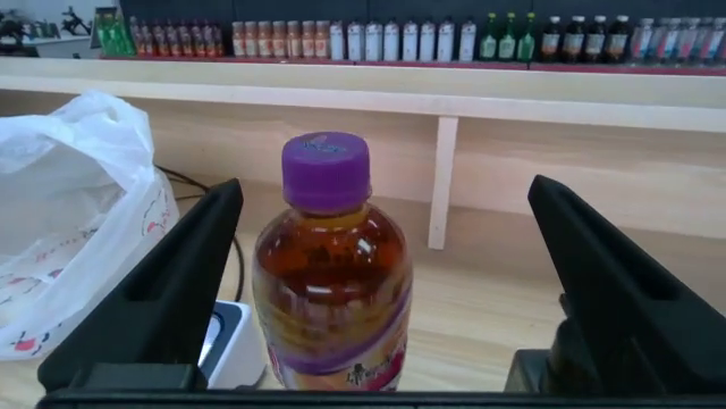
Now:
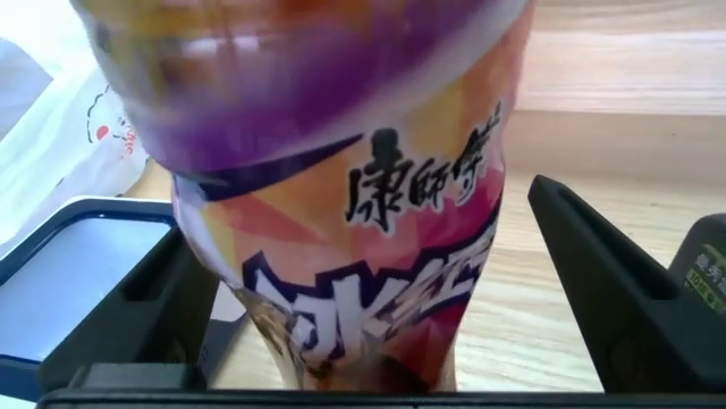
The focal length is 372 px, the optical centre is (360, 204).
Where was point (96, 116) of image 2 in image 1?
[149, 216]
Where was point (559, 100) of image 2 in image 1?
[496, 206]
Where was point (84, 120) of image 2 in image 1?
[141, 220]
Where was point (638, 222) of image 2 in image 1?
[529, 318]
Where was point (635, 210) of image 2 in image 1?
[530, 309]
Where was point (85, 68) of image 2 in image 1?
[147, 183]
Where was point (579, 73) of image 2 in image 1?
[509, 189]
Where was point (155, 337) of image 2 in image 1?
on the gripper
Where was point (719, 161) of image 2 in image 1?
hidden
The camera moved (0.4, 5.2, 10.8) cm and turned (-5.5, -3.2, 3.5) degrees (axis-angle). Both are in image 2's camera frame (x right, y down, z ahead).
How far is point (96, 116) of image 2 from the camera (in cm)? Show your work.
Match in image 1: (149, 216)
Lens distortion: small
Corrected for the turn = (149, 216) rotated by (5.5, 3.2, -3.5) degrees = (176, 192)
Disparity in x = 176 − 96 = 80 px
Pixels from centre = 176 − 360 = -184 px
Depth = (focal length × move right − pixels from centre × move ahead) ÷ disparity = (372 × 0.4 − (-184) × 10.8) ÷ 80 = (148.8 − (-1987.2)) ÷ 80 = 2136 ÷ 80 = 26.7 cm
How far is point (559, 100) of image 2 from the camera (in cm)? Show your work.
Match in image 1: (496, 206)
Lens distortion: small
Corrected for the turn = (496, 206) rotated by (5.5, 3.2, -3.5) degrees = (520, 161)
Disparity in y = 161 − 100 = 61 px
Pixels from centre = 161 − 204 = -43 px
Depth = (focal length × move down − pixels from centre × move ahead) ÷ disparity = (372 × 5.2 − (-43) × 10.8) ÷ 61 = (1934.4 − (-464.4)) ÷ 61 = 2398.8 ÷ 61 = 39.3 cm
